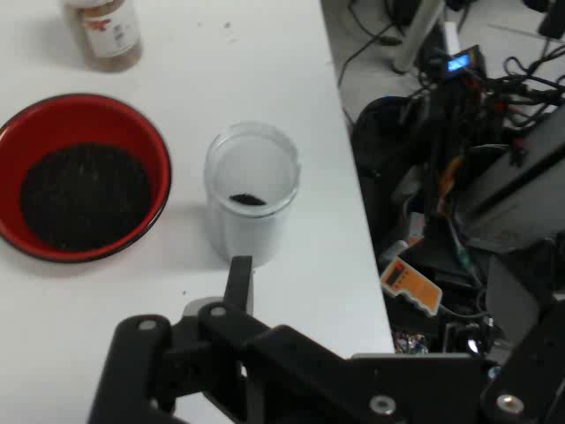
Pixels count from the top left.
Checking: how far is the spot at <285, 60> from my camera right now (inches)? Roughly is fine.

23 in

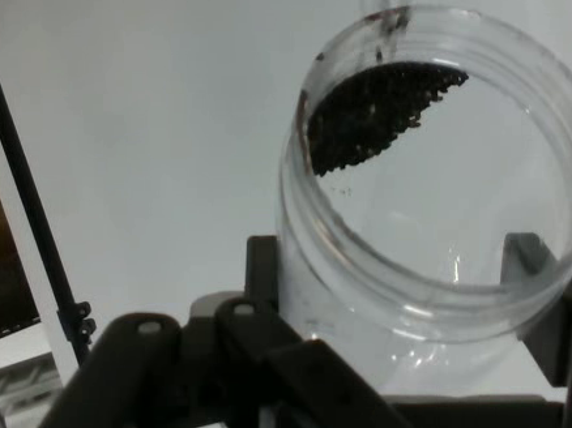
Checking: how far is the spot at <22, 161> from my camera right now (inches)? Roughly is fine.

32 in

